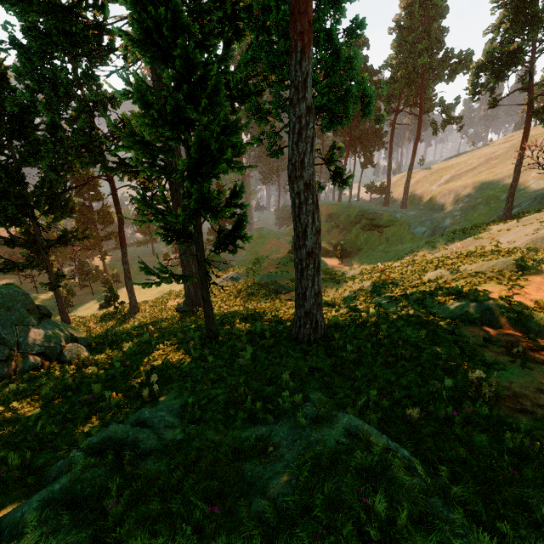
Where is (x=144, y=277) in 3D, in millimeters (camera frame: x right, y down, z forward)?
(-26308, 1144, 56312)

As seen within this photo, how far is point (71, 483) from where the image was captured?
3916mm

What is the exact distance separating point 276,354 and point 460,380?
509 centimetres

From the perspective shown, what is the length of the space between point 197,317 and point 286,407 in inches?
649

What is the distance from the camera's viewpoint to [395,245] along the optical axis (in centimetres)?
4225

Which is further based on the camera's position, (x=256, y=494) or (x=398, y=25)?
(x=398, y=25)

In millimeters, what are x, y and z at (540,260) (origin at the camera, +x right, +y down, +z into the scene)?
(13595, -582, 13789)

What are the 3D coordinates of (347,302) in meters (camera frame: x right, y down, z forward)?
(4.51, 1.81, 16.30)

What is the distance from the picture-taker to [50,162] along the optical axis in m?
22.6

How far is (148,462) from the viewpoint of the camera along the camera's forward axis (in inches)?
182

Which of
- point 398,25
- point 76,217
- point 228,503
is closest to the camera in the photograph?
point 228,503

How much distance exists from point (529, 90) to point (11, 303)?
1541 inches

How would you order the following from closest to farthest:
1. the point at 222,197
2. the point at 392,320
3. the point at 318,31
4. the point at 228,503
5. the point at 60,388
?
the point at 228,503
the point at 60,388
the point at 392,320
the point at 318,31
the point at 222,197

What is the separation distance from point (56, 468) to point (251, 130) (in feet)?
274

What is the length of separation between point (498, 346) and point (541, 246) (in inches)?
505

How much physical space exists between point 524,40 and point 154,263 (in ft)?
216

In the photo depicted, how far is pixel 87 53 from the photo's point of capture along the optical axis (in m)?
20.6

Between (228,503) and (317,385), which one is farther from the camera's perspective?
(317,385)

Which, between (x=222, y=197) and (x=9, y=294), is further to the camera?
(x=222, y=197)

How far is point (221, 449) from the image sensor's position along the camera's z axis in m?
5.06

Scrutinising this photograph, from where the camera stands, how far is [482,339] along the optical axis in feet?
27.5

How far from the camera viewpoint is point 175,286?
4325 cm

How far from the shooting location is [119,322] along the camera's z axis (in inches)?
1042
